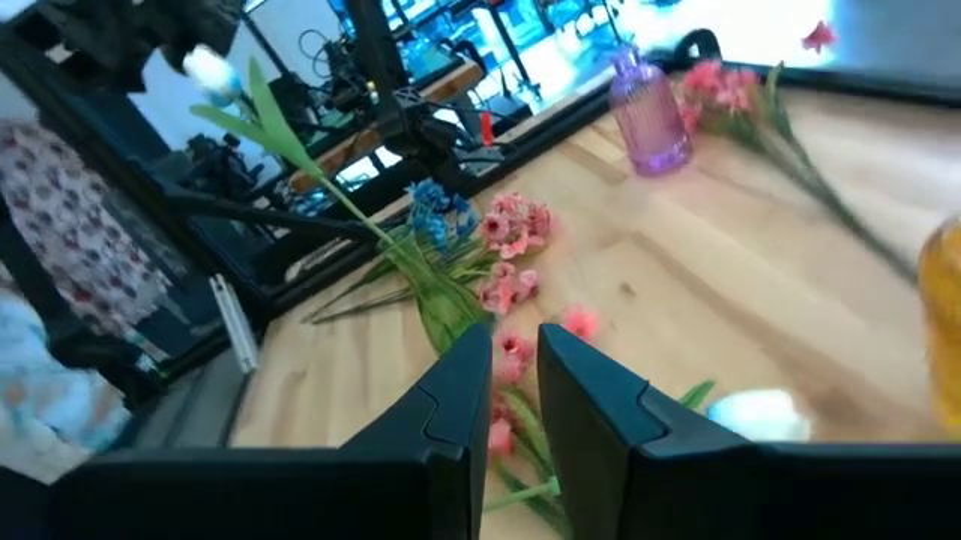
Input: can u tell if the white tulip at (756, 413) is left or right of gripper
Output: right
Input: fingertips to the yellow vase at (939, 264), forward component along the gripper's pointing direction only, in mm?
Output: 88
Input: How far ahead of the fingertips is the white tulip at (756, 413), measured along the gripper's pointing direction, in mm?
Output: 111
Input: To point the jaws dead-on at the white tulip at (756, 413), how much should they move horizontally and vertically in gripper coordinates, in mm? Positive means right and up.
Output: [125, -98]
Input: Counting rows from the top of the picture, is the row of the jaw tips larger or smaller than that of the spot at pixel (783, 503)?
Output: smaller
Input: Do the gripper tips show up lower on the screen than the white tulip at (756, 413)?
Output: no
